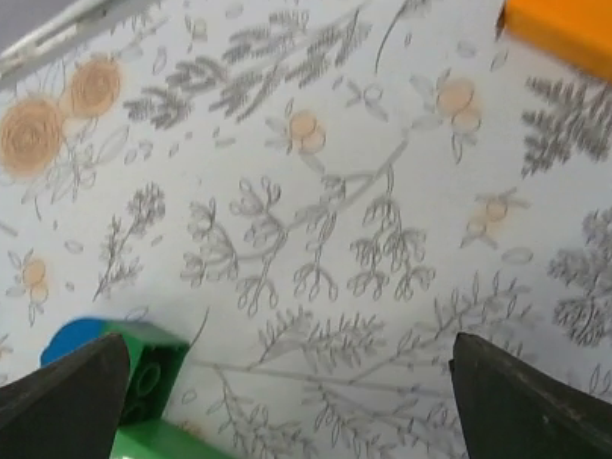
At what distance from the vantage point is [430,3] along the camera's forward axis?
229mm

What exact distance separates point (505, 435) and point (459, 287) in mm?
97

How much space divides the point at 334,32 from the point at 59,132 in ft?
0.44

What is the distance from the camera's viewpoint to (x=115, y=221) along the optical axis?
0.841ft

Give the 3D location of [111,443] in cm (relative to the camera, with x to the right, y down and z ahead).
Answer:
(-4.5, 5.0, 13.4)

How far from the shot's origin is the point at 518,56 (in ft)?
0.70

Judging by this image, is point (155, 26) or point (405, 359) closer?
point (405, 359)

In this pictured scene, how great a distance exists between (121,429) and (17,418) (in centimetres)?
12.4

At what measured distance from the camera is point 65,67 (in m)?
0.28

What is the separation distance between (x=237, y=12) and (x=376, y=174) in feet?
0.32

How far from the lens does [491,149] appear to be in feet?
0.69

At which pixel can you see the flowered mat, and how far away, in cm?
(414, 205), 21.6 cm

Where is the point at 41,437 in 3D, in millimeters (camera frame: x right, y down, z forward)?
(-45, 35, 97)

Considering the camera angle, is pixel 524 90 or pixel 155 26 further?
pixel 155 26

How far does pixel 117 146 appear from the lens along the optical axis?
0.26 metres

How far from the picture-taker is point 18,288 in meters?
0.27

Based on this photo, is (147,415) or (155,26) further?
(155,26)

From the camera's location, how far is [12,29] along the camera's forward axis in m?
0.29
